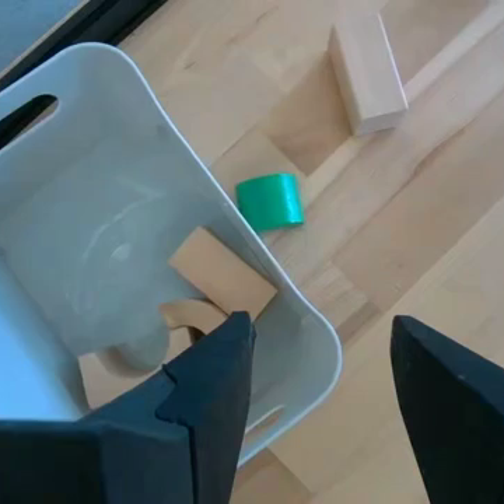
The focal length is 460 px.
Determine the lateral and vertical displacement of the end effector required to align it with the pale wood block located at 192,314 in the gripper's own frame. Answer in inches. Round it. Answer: Shift 2 inches to the left and 2 inches down.
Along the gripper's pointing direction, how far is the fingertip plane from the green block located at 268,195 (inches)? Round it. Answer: 7 inches from the fingertips.
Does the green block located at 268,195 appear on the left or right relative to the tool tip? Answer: Confirmed: left.
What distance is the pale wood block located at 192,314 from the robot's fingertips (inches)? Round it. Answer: approx 6 inches
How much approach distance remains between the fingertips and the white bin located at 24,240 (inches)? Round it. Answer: I'd say 7 inches.
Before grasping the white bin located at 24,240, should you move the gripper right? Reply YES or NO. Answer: NO
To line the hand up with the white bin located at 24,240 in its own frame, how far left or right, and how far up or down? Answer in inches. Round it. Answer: In gripper coordinates, pointing the fingers straight at the white bin located at 24,240 calls for a shift of 7 inches to the left and 1 inch down.
